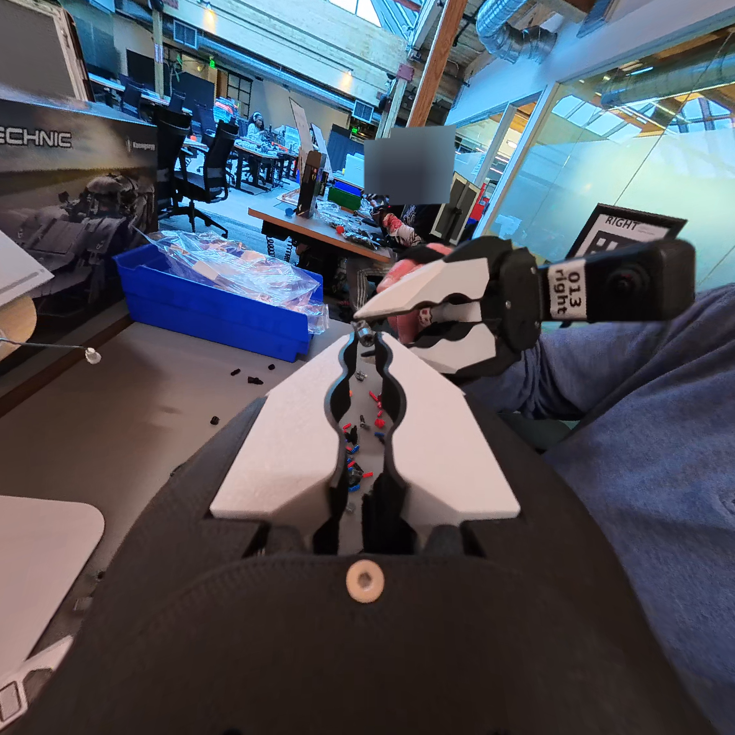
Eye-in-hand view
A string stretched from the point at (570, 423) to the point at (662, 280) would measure 544 millimeters.
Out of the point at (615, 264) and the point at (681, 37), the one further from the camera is the point at (681, 37).
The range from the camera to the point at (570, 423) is 617 millimeters.
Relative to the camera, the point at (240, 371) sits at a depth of 478 millimeters.
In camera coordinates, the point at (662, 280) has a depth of 162 millimeters.
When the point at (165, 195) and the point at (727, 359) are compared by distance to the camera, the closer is the point at (727, 359).
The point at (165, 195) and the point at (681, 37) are 3565 millimeters apart.
